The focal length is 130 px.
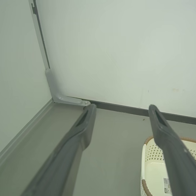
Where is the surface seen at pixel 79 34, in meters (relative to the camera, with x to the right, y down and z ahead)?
(-0.080, -0.280, 0.620)

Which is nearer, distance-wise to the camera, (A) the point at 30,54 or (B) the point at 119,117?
(A) the point at 30,54

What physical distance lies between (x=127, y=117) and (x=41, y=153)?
46.0 centimetres

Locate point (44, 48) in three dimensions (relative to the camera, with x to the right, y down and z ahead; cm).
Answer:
(-25.0, -23.6, 69.4)

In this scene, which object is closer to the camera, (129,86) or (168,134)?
(168,134)

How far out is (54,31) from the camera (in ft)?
2.12

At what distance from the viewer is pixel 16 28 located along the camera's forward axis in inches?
20.82

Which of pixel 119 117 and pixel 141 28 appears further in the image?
pixel 119 117

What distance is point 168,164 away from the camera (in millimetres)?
73

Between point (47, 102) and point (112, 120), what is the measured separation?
0.37 m

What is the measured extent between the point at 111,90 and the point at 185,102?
15.74 inches

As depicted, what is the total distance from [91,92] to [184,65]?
0.49 meters

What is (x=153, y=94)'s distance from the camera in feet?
2.17

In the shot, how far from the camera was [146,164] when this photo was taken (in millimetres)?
512

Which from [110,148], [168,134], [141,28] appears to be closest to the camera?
[168,134]

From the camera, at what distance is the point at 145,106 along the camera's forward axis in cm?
72.0

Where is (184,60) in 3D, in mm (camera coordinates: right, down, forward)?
(370, -165, 521)

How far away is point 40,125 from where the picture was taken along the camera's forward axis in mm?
738

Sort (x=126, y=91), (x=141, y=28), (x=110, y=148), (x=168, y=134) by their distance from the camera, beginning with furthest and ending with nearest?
(x=126, y=91) > (x=110, y=148) > (x=141, y=28) > (x=168, y=134)

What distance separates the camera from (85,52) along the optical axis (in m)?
0.66

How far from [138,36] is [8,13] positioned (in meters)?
0.47

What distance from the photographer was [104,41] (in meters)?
0.60
